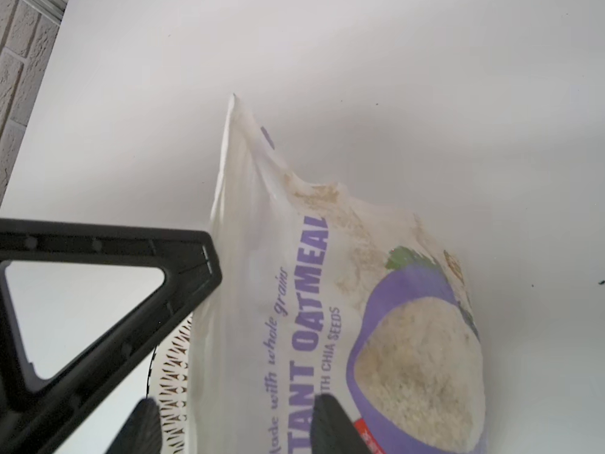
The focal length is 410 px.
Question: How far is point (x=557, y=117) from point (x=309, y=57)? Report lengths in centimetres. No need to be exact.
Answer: Best guess: 22 centimetres.

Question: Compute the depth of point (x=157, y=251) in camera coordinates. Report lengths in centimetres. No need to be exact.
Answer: Its depth is about 11 centimetres.

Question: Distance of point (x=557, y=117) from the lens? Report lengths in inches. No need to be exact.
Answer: Maybe 11 inches.

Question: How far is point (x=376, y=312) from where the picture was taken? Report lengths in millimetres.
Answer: Maybe 175 millimetres.

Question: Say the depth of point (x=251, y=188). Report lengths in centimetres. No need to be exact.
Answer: About 15 centimetres from the camera.

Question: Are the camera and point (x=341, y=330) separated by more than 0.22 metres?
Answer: nope

